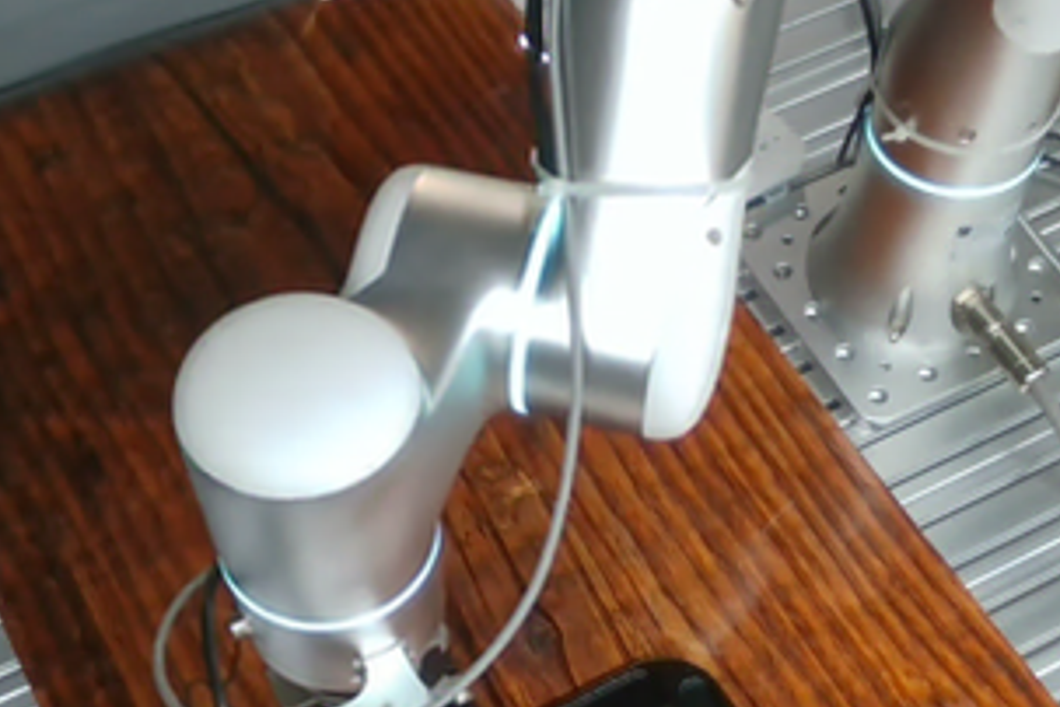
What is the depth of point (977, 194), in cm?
110.9
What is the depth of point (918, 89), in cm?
105.2
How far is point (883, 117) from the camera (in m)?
1.100
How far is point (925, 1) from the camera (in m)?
1.015
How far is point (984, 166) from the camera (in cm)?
108.6
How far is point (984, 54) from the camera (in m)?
1.003
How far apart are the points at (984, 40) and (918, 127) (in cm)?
8.9
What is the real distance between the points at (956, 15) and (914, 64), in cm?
5.4
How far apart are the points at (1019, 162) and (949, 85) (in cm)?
9.7
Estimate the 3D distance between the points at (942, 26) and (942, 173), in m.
0.114
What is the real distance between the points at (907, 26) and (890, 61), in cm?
3.3
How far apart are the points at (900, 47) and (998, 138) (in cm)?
8.9
